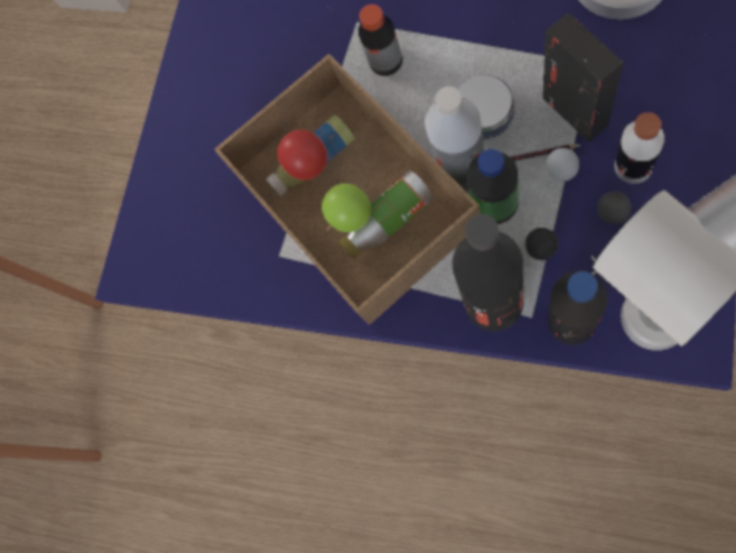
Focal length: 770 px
**Question:** Find the depth of the spot at (129, 8). Answer in centimeters. Number only.
**Answer:** 227.3

**Question:** Check which of the bottle at pixel (489, 274) and the can at pixel (490, 103) is farther from the camera.
**Answer:** can

**Question:** How far into the scene is the spot at (269, 153), counting from the camera? Answer in centimeters. Number only.
**Answer:** 110.0

